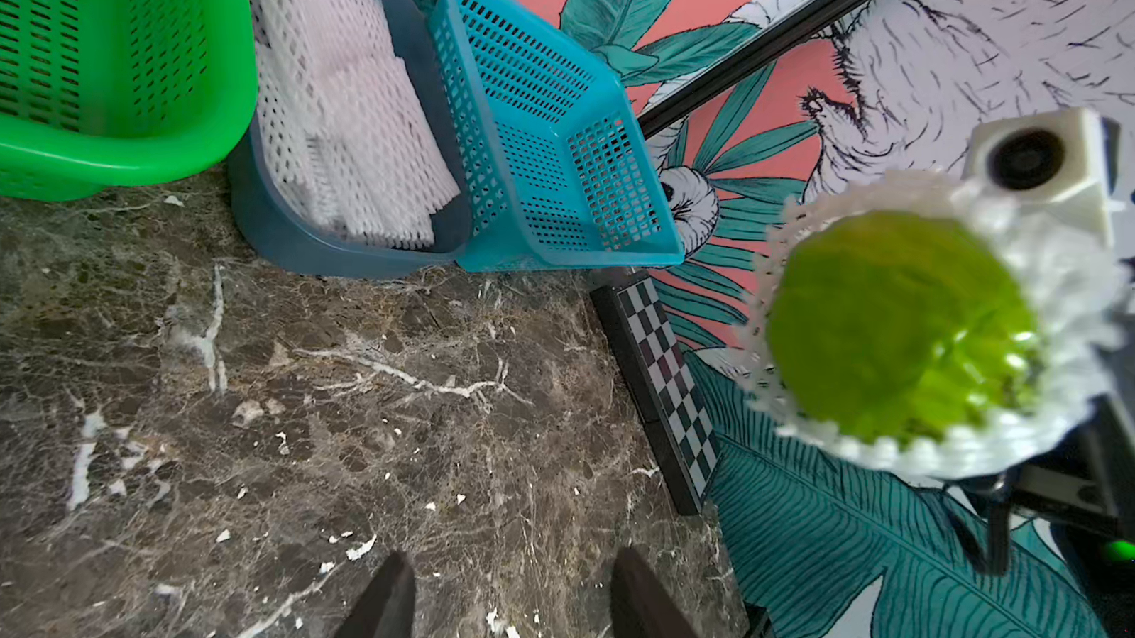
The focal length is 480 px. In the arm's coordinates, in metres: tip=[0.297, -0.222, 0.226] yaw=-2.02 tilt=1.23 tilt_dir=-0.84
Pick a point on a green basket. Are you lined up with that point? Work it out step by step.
Green basket: at (50, 65)
Spot straight below the gripper: (168, 612)
Gap right in the picture ≈ -0.136 m
Gap up in the picture ≈ 0.220 m
Picture right, in the arm's axes = (cos(yaw), sin(yaw)) = (cos(-2.02), sin(-2.02)) = (-0.434, -0.901)
Picture up, in the arm's axes = (-sin(yaw), cos(yaw)) = (0.901, -0.434)
Move = gap right × picture right + gap up × picture up = -0.136 × (-0.434, -0.901) + 0.220 × (0.901, -0.434) = (0.257, 0.027) m
Goal = tip + move = (0.297, -0.222) + (0.257, 0.027) = (0.554, -0.195) m
Distance to move = √(0.257² + 0.027²) = 0.258 m
Lined up (within 0.02 m)? 0.258 ≥ 0.02, so no
